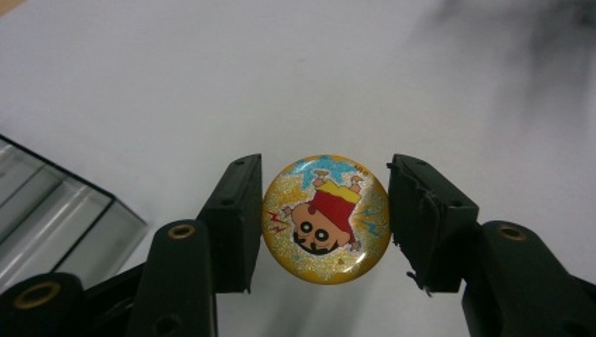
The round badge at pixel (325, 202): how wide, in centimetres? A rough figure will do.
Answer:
It measures about 4 centimetres.
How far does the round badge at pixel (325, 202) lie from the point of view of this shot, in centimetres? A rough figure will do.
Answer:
I'd say 9 centimetres.
